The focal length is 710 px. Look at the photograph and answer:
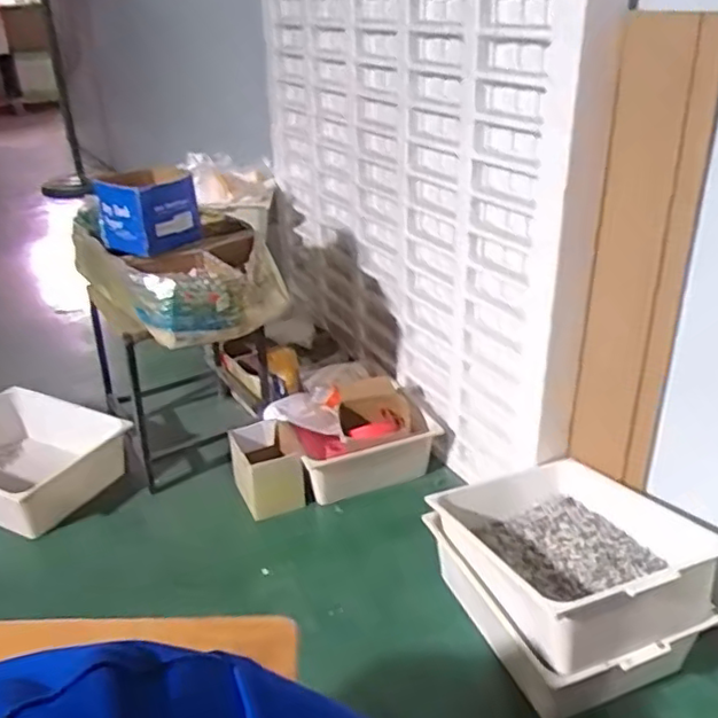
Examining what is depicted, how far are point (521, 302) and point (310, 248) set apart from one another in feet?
2.647

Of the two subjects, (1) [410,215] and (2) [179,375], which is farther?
(2) [179,375]

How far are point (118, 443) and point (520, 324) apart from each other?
32.51 inches

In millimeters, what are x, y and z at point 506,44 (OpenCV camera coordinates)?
(224, -480, 1088)

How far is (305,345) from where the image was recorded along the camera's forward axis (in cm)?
179.3

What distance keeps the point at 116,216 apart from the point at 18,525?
1.918 feet

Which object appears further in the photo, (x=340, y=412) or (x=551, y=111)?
(x=340, y=412)

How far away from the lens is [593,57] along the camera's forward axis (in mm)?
962

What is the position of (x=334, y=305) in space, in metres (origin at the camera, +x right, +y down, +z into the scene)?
(-0.061, -0.133, 1.779)

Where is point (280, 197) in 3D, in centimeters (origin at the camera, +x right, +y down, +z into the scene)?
(-20.2, -41.4, 183.3)

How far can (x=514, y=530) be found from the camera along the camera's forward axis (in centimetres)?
117.4

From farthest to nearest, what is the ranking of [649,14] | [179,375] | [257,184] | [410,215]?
1. [257,184]
2. [179,375]
3. [410,215]
4. [649,14]

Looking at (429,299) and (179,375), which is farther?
(179,375)

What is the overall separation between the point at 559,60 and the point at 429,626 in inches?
34.71

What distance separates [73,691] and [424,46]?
126.4cm

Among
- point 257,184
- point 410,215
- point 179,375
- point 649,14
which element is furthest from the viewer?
point 257,184

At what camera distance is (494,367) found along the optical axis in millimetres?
1302

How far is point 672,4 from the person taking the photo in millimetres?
890

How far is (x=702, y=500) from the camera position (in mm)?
1058

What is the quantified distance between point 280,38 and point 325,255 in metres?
0.534

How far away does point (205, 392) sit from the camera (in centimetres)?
170.7

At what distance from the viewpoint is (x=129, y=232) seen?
1.198m

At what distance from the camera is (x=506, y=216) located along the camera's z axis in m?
1.187
